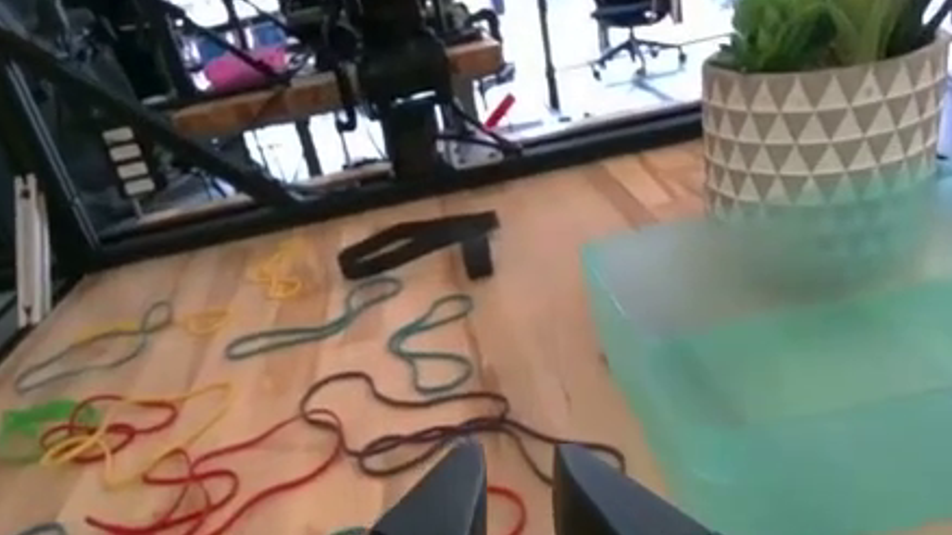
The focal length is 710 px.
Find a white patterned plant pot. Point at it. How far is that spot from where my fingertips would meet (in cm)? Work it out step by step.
Where the fingertips would meet: pixel (534, 482), depth ≈ 10.9 cm
White patterned plant pot: pixel (820, 135), depth ≈ 37.6 cm
Ahead = object depth - fingertip depth = 37.6 - 10.9 = 26.7 cm
Right of the fingertips ≈ 17.9 cm
Down from the fingertips ≈ -13.9 cm
Distance = √(ahead² + right² + down²) = √(26.7² + 17.9² + (-13.9)²) = 35.0 cm
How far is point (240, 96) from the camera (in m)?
1.629
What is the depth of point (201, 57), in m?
2.071
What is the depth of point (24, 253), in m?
0.654
